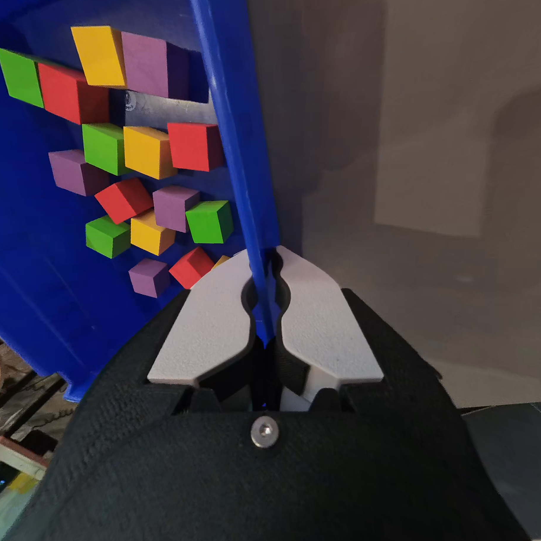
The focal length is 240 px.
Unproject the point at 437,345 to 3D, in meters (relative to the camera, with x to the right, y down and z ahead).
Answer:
(0.152, 0.068, 0.219)

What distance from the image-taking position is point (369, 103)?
0.450 ft

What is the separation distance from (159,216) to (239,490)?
0.574 ft

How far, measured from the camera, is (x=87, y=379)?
0.746 ft

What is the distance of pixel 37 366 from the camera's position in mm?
195

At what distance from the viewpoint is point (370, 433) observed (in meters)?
0.05

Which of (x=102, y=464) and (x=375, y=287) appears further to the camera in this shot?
(x=375, y=287)

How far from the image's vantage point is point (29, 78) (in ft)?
0.47

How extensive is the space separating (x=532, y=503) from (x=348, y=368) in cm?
54.7

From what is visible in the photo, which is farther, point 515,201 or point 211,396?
point 515,201

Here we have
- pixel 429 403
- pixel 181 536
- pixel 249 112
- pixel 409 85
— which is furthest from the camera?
pixel 409 85

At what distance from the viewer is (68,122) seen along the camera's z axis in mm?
178

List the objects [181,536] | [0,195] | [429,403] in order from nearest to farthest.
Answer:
1. [181,536]
2. [429,403]
3. [0,195]

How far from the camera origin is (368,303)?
0.694 ft

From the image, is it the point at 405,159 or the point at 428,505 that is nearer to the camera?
the point at 428,505

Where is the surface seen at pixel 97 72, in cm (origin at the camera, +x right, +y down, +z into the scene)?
(-9.9, -11.3, 13.3)

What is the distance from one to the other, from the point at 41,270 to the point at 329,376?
246 mm

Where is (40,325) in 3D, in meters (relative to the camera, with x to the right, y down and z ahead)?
(-0.192, 0.046, 0.197)

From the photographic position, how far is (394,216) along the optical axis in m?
0.17

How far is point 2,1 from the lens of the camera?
0.14m

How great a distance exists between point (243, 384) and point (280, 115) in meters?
0.15

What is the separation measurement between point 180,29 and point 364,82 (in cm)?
10.8

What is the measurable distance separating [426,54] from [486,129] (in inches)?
2.05
